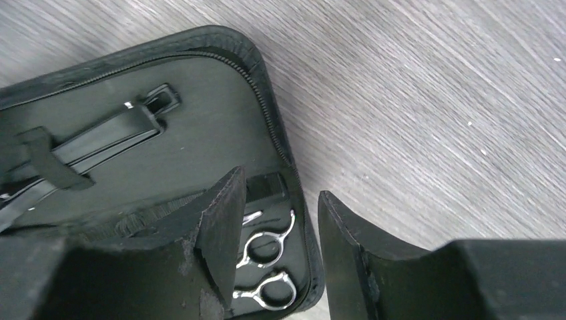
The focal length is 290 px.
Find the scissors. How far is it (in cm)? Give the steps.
Location: (279, 237)
Opposite edges: (253, 234), (284, 246)
Span in pixels = sqrt((284 - 253)^2 + (246 - 234)^2) = 33 px
Real span: about 2.3 cm
Depth = focal length * real span / span in pixels = 290 * 2.3 / 33 = 20.2 cm
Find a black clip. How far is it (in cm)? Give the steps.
Location: (161, 101)
Opposite edges: (147, 108), (176, 91)
Span in pixels = sqrt((176 - 147)^2 + (108 - 91)^2) = 34 px
Real span: about 1.8 cm
Depth = focal length * real span / span in pixels = 290 * 1.8 / 34 = 15.4 cm
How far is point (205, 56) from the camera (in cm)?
15.4
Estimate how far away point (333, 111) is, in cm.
17.9
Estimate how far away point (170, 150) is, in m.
0.18
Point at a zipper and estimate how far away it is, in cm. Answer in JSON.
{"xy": [191, 53], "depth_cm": 15.1}
